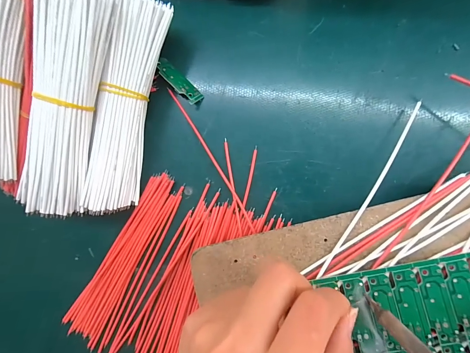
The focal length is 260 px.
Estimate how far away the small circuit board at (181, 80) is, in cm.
20.4
